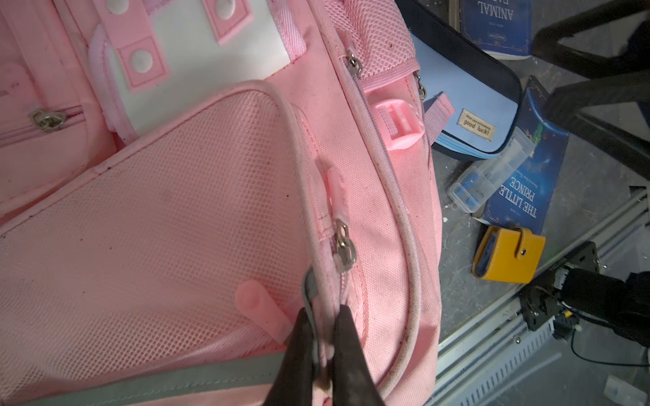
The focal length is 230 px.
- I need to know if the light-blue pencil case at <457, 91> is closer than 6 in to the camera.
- no
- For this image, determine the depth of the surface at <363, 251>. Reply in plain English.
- I'd estimate 4.2 in.
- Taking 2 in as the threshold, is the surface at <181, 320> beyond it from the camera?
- yes
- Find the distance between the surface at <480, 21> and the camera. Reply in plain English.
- Maybe 11.8 in.
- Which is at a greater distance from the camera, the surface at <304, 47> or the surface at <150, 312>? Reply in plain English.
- I'd go with the surface at <304, 47>.
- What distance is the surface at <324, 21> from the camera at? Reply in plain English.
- Roughly 5.0 in.
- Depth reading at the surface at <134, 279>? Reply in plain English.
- The surface at <134, 279> sits about 4.3 in away.
